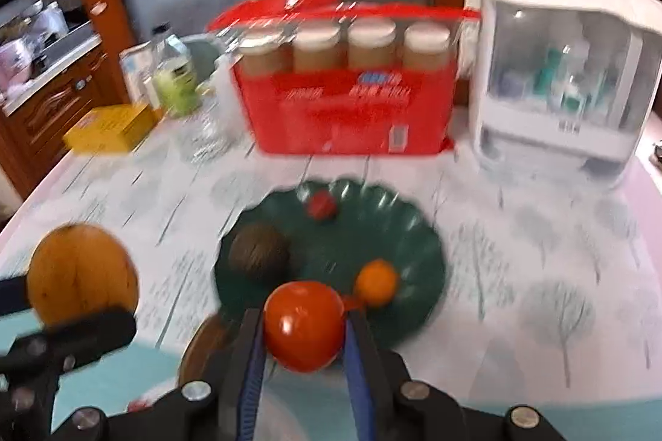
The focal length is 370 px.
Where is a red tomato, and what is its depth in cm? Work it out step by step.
Location: (303, 313)
Edges: (304, 281), (304, 372)
Span in pixels = 372 − 281 = 91 px
True span ≈ 2.9 cm
Distance from the camera = focal length × true span ÷ span in pixels = 370 × 2.9 ÷ 91 = 11.8 cm
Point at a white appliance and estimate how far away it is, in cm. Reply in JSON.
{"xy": [572, 46], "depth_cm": 31.8}
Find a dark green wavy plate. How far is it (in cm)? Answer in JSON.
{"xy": [377, 223], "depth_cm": 42.0}
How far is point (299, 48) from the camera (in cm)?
40.9
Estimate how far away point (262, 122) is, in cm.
49.6
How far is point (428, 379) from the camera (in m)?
0.298
